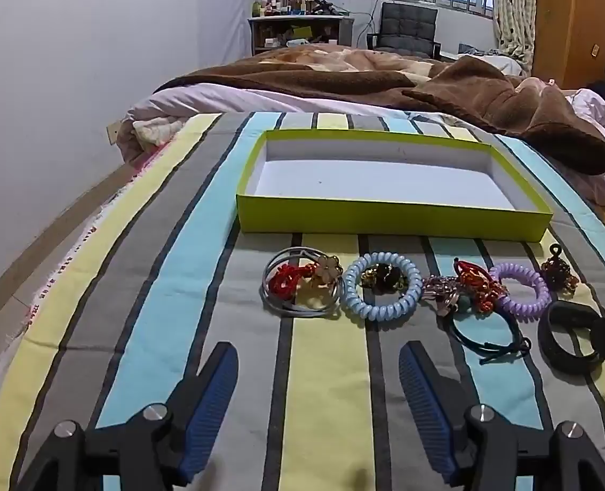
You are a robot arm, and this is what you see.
**At what distance from the camera does the point at <388, 477> appear?**
4.7 inches

**Need the farther of the point at <251, 415> and the point at <422, 54> from the camera.**
The point at <422, 54>

**At what distance from the camera does the point at <174, 80> appear?**
28.9 inches

**Estimate depth: the point at <85, 195>.**
47.6 inches

**The point at <96, 388> — depth?**
6.0 inches

**Measure the point at <174, 80> to the point at <251, 415>, straight line.**
33.1 inches

**What's the depth to the point at <57, 379>?**
6.0 inches

